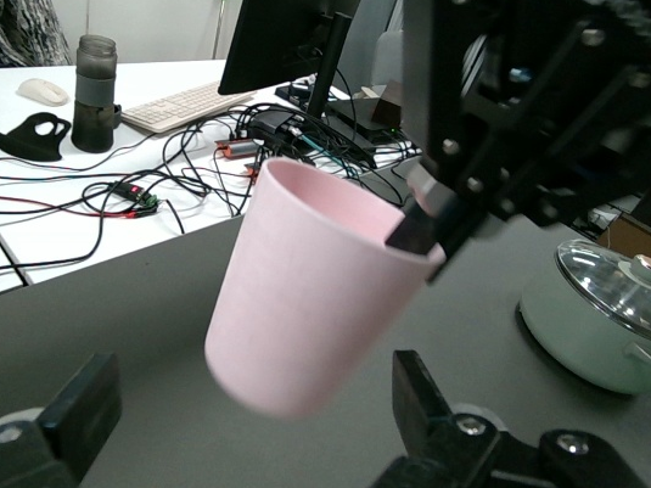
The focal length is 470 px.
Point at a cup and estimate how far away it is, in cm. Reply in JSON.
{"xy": [314, 286], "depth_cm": 21.4}
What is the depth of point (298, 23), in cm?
101.7
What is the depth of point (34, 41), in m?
1.399
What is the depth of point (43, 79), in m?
1.093
